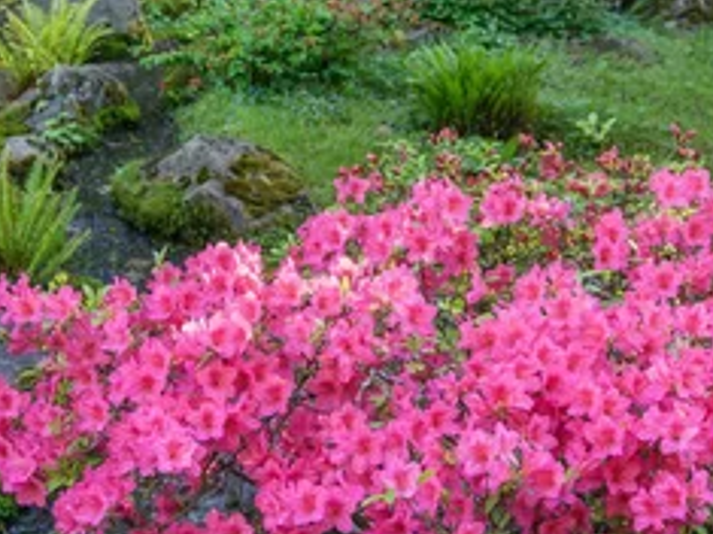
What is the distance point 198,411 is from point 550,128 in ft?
17.3

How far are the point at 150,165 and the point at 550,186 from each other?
2968mm

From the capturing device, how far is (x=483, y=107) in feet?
24.2

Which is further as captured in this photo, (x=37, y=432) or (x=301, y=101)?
(x=301, y=101)

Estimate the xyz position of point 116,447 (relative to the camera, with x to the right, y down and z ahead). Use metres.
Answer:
(-0.43, 0.33, 2.54)

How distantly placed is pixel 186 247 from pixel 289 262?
3430mm

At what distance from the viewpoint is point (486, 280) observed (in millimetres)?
3268

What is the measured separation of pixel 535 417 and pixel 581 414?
8 cm

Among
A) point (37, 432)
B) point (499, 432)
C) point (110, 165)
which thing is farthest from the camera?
point (110, 165)

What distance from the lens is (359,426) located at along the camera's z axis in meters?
2.41

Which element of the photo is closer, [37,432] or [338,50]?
[37,432]

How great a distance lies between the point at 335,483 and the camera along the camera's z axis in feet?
7.91

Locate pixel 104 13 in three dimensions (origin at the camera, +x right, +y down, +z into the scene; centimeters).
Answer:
(-160, -161, 900)

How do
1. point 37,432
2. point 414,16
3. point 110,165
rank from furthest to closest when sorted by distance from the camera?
point 414,16, point 110,165, point 37,432

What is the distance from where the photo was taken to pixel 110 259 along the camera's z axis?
19.8 feet

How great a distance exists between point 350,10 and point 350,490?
6.79m

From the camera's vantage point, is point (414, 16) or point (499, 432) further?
point (414, 16)

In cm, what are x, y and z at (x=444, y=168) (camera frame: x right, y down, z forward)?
(28, -32, 455)

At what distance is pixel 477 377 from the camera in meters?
2.44

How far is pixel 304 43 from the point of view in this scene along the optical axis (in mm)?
8329

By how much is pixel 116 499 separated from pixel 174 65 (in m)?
6.11

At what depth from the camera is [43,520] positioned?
4.21 m

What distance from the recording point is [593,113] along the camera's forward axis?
23.8ft
